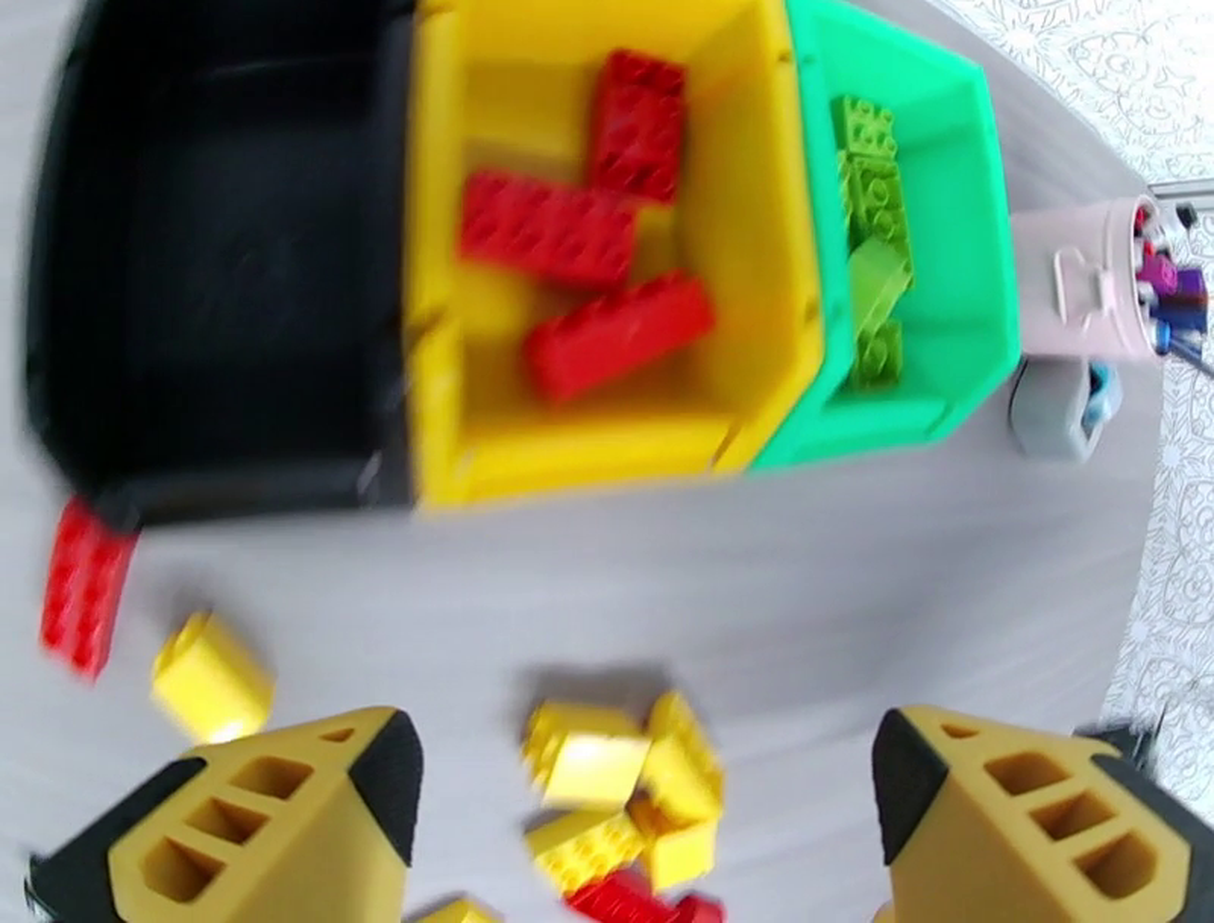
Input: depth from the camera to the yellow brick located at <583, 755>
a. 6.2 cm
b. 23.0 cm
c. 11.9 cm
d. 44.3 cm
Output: b.
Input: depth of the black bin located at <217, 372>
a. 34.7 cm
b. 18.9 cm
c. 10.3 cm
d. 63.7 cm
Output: b.
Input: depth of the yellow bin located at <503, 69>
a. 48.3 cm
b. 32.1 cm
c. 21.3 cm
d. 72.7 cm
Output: c.
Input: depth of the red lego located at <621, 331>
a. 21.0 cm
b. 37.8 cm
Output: a.
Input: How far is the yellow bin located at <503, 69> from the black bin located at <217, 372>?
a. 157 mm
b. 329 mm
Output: a.
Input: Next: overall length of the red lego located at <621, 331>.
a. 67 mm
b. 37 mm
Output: a.
